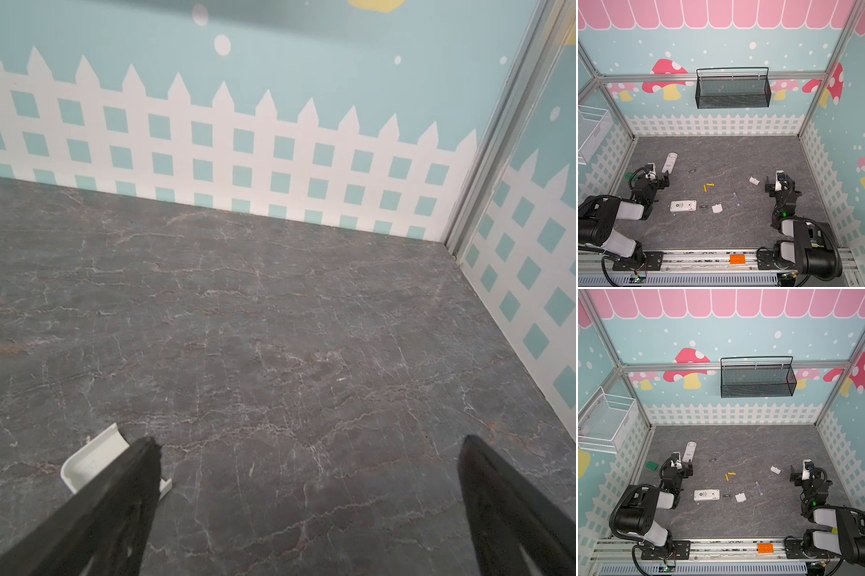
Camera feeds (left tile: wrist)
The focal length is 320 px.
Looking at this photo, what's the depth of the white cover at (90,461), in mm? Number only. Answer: 209
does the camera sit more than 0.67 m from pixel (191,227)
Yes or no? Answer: No.
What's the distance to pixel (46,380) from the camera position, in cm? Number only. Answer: 25.0
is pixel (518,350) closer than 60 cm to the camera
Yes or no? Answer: Yes.
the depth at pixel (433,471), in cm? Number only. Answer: 22.7
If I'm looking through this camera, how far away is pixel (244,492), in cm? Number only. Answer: 20.6
